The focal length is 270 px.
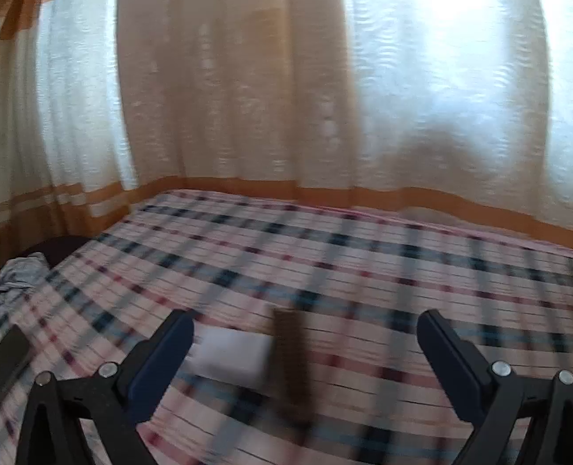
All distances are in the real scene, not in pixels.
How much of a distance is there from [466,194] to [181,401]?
1.290ft

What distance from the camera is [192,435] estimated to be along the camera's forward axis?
0.125 metres

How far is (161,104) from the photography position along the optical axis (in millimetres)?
402

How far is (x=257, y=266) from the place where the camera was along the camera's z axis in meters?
0.276

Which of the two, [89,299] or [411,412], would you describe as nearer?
[411,412]

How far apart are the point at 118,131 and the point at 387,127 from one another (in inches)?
18.80

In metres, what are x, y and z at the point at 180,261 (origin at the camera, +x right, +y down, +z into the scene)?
(-0.120, 0.032, 0.290)

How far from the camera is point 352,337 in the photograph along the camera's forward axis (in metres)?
0.188

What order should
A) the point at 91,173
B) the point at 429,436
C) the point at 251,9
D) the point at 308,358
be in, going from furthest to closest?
the point at 91,173
the point at 251,9
the point at 308,358
the point at 429,436

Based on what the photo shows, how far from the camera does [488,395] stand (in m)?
0.049

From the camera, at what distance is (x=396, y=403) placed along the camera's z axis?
5.38 inches

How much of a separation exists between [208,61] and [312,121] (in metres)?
0.190

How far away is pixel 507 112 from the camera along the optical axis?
0.712 ft

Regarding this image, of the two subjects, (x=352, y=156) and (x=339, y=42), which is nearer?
(x=339, y=42)

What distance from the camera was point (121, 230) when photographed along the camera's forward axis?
0.367 meters

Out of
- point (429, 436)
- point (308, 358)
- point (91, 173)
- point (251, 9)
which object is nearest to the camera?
point (429, 436)

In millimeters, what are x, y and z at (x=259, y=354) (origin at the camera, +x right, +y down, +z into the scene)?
(-18, 77, 159)

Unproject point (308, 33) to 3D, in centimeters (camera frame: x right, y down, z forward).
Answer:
(2.2, -24.0, 26.0)

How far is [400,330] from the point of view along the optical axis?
19.0 centimetres

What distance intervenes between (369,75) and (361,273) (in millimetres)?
223

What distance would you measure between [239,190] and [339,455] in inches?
15.64

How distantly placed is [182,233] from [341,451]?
0.312 m
